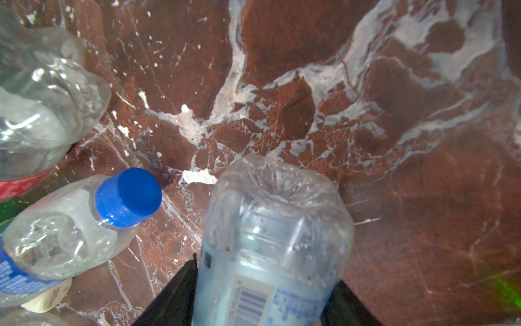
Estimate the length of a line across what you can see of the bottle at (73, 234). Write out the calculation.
True span ≈ 4.7 cm
Endpoints: (52, 192), (90, 267)
Apparent span = √((90 - 52)² + (267 - 192)²) = 84 px
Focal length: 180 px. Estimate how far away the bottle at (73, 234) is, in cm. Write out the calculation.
Distance from the camera = focal length × true span / apparent span = 180 × 4.7 / 84 = 10.1 cm
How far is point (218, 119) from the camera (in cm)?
11.0
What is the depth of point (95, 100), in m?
0.104
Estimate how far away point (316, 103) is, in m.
0.096
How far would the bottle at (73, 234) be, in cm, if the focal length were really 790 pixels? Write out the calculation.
Distance from the camera = focal length × true span / apparent span = 790 × 4.7 / 84 = 44.2 cm
